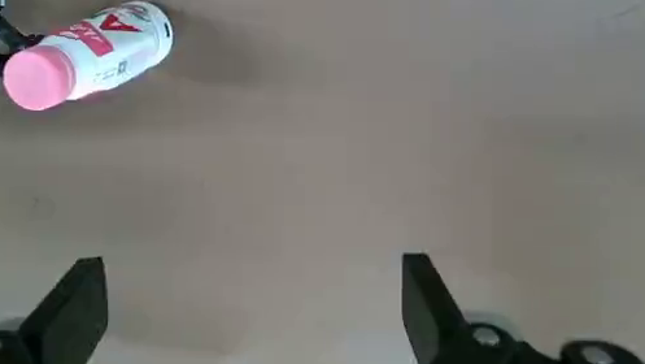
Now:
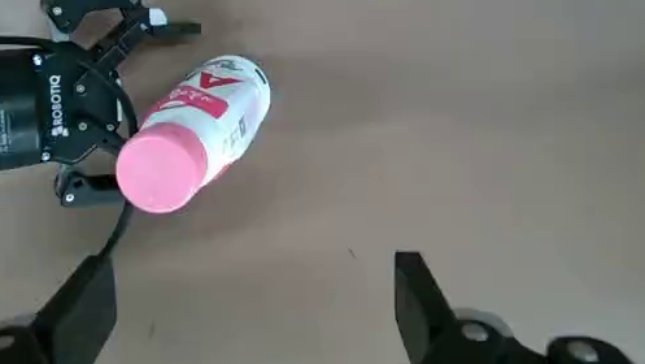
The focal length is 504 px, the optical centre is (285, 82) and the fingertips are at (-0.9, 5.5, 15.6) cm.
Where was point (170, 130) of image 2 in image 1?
[53, 54]
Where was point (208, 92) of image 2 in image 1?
[102, 34]
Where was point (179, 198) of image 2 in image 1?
[44, 104]
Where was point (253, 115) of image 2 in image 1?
[140, 58]
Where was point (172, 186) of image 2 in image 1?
[41, 94]
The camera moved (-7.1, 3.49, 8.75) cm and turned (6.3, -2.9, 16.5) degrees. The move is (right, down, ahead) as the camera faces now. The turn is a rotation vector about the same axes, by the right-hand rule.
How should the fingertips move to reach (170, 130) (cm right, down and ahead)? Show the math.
Match in image 1: (53, 54)
Lens distortion: small
Without the rotation = (53, 54) rotated by (-6.3, 2.9, -16.5) degrees = (91, 171)
Parallax in x = 91 − 170 = -79 px
Pixels from centre = 91 − 285 = -194 px
Depth = (focal length × move right − pixels from centre × move ahead) / parallax = (504 × (-7.1) − (-194) × 8.75) / (-79) = (-3578.4 − (-1697.5)) / (-79) = -1880.9 / (-79) = 23.8 cm
Right of the camera = (x − centre x) × depth / focal length = (170 − 285) × 23.8 / 504 = -5.4 cm
Down from the camera = (y − centre y) × depth / focal length = (130 − 82) × 23.8 / 504 = 2.3 cm
Offset = (right, down, depth) − fingertips = (-5.4, 2.3, 23.8) − (-0.9, 5.5, 15.6) = (-4.5, -3.2, 8.2) cm
Between the fingers? no
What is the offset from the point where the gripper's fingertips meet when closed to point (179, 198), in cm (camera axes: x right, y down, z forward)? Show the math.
Match in image 1: (44, 104)
Lens distortion: small
Without the rotation = (44, 104) rotated by (-6.3, 2.9, -16.5) degrees = (94, 222)
Parallax in x = 94 − 179 = -85 px
Pixels from centre = 94 − 285 = -191 px
Depth = (focal length × move right − pixels from centre × move ahead) / parallax = (504 × (-7.1) − (-191) × 8.75) / (-85) = (-3578.4 − (-1671.25)) / (-85) = -1907.15 / (-85) = 22.4 cm
Right of the camera = (x − centre x) × depth / focal length = (179 − 285) × 22.4 / 504 = -4.7 cm
Down from the camera = (y − centre y) × depth / focal length = (198 − 82) × 22.4 / 504 = 5.2 cm
Offset = (right, down, depth) − fingertips = (-4.7, 5.2, 22.4) − (-0.9, 5.5, 15.6) = (-3.8, -0.3, 6.8) cm
Between the fingers? no
